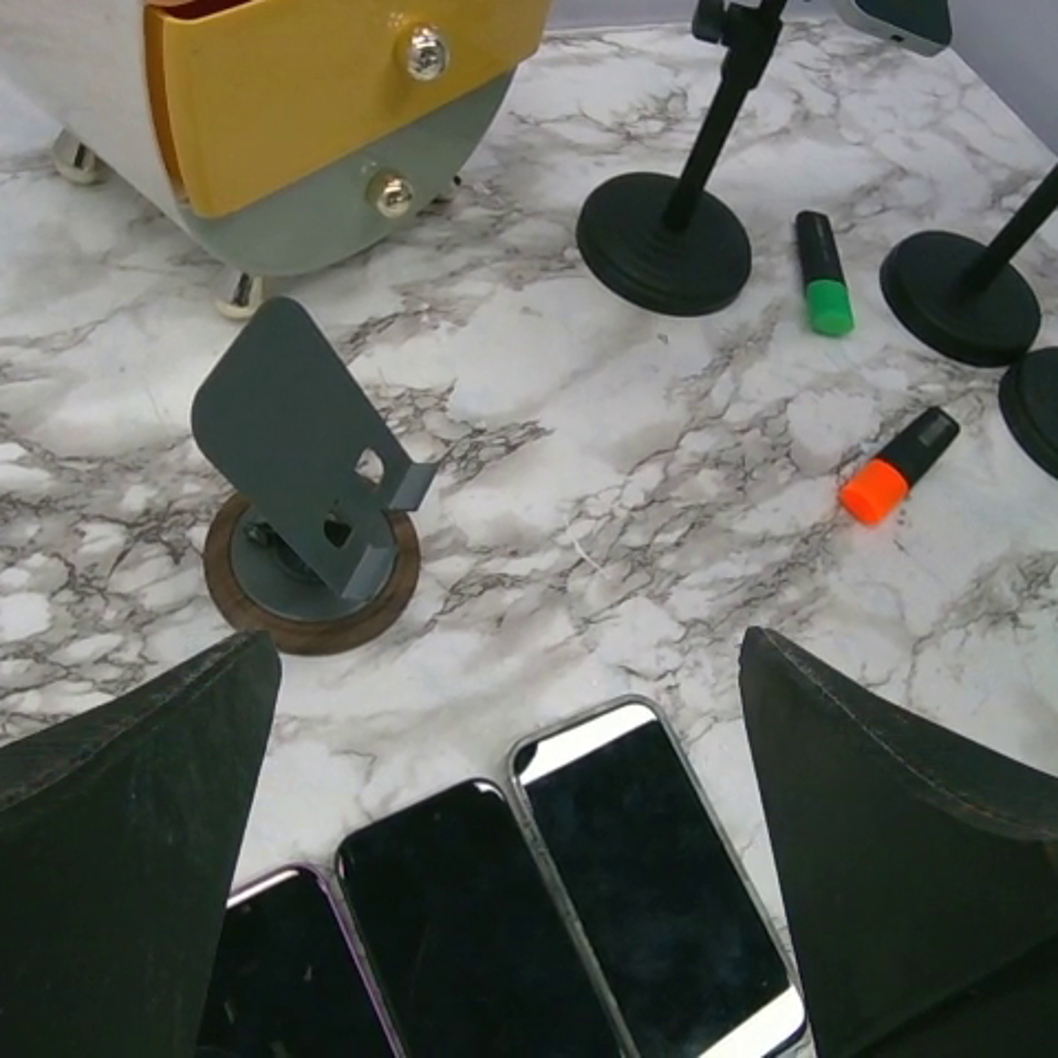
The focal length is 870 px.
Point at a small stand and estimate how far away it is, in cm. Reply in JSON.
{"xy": [311, 560], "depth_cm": 31.3}
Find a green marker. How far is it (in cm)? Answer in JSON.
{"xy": [827, 292], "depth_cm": 53.9}
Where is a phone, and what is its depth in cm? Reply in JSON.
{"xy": [675, 926], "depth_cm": 33.8}
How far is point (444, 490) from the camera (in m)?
0.423
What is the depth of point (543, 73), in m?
0.612
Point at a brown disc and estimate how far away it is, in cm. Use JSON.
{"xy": [298, 638], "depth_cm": 36.6}
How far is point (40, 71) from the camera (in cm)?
35.1
